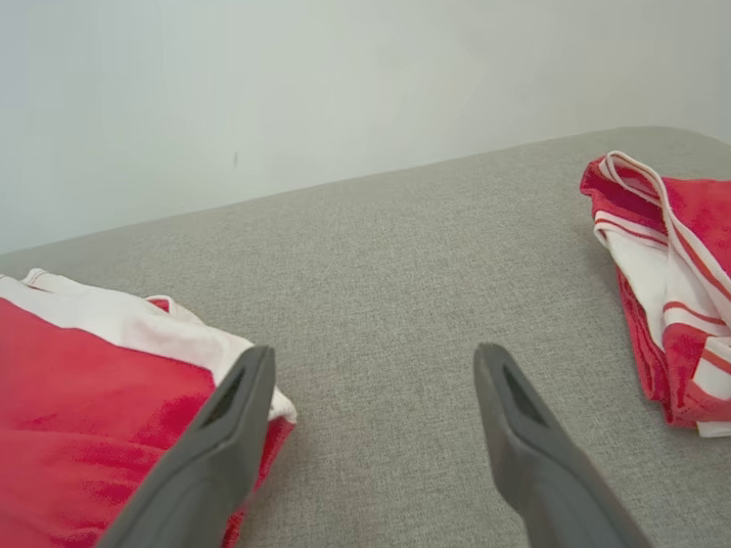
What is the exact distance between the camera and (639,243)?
0.246m

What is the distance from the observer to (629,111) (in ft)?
2.059

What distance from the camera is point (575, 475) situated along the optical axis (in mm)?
70

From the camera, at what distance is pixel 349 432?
211 mm

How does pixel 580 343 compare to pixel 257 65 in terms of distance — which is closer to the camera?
pixel 580 343

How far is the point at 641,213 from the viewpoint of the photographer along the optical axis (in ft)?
0.870

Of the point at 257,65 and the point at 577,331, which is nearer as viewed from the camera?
the point at 577,331

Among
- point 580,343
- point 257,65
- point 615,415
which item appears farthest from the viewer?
point 257,65

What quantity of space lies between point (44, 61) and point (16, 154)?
116 mm

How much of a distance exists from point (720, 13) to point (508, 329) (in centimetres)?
57.0

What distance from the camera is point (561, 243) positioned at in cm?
30.1

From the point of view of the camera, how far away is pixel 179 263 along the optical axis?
0.364 meters

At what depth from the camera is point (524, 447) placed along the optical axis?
0.254 ft

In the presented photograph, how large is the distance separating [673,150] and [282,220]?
0.332 meters

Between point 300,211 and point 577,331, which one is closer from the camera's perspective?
point 577,331

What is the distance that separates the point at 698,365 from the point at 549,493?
5.58 inches

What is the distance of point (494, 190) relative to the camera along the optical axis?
1.267ft

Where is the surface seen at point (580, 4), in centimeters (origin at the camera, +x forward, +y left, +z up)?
(57.4, -23.5, 29.3)

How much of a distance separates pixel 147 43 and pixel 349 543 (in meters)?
0.570

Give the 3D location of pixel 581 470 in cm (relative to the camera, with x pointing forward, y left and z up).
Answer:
(7.1, -3.3, -3.0)

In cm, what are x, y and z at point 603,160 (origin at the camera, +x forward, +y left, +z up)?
(27.3, -12.8, 6.1)

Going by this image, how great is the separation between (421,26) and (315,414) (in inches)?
19.38

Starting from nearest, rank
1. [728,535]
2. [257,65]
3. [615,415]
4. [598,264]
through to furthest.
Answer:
[728,535]
[615,415]
[598,264]
[257,65]
